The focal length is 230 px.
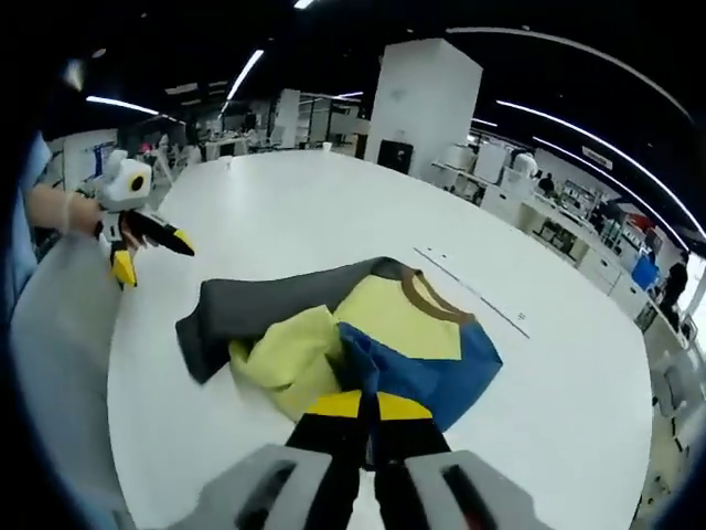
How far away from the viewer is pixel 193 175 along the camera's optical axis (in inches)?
33.26

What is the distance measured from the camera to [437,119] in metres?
2.25

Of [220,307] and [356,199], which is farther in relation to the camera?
[356,199]

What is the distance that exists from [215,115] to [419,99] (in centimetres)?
498.1

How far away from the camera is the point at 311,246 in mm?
406

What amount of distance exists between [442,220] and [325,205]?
333mm

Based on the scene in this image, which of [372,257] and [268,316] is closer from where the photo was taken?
[268,316]

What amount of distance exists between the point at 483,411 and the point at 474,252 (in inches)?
15.37

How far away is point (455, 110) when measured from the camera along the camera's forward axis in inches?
89.12

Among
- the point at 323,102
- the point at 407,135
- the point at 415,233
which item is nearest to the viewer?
the point at 415,233

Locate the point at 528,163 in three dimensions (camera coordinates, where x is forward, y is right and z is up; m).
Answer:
(2.825, 2.780, 2.016)

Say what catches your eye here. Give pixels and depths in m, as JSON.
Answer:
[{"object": "table", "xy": [331, 210], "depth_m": 0.561}]

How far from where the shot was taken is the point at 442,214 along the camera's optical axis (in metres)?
0.68

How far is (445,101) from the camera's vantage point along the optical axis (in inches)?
83.55

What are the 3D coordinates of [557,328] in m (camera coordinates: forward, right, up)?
(0.322, 0.364, -0.085)

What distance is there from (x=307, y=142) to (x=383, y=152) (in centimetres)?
383.1

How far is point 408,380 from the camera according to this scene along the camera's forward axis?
195mm

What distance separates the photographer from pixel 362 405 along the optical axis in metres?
0.10
